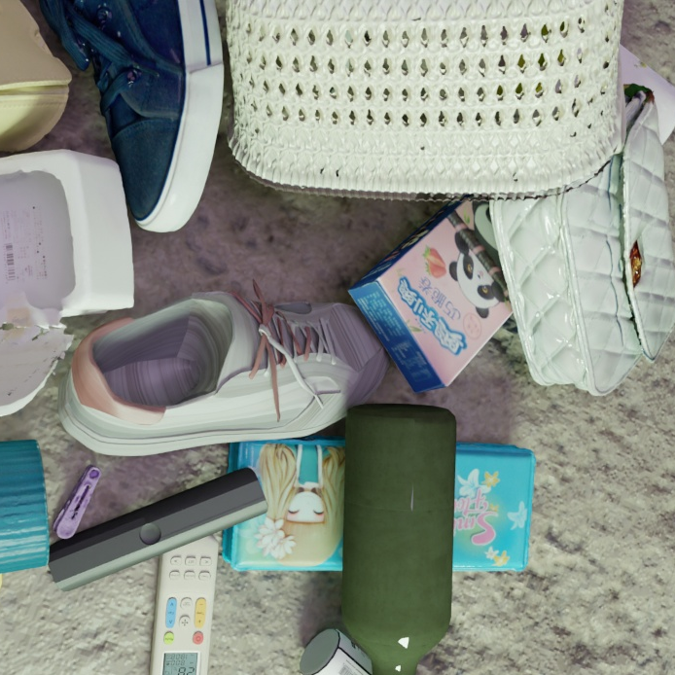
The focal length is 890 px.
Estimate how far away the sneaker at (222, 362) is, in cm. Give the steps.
Edges: (61, 391), (386, 353)
Real span across the line of sight: about 20.8 cm
Apparent span = sqrt((386 - 61)^2 + (391 - 353)^2) = 327 px
Depth = focal length * real span / apparent span = 890 * 20.8 / 327 = 56.6 cm
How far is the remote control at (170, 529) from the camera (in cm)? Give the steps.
Edges: (50, 571), (261, 487)
Real span across the line of sight: about 14.9 cm
Apparent span = sqrt((261 - 50)^2 + (571 - 487)^2) = 227 px
Depth = focal length * real span / apparent span = 890 * 14.9 / 227 = 58.4 cm
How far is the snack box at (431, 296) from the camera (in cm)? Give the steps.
Edges: (362, 314), (488, 206)
Real span across the line of sight: about 11.7 cm
Apparent span = sqrt((488 - 362)^2 + (314 - 206)^2) = 166 px
Depth = focal length * real span / apparent span = 890 * 11.7 / 166 = 62.7 cm
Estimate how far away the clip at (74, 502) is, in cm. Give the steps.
Edges: (98, 467), (59, 539)
Real span across the line of sight: about 5.3 cm
Apparent span = sqrt((98 - 59)^2 + (539 - 467)^2) = 82 px
Depth = focal length * real span / apparent span = 890 * 5.3 / 82 = 57.5 cm
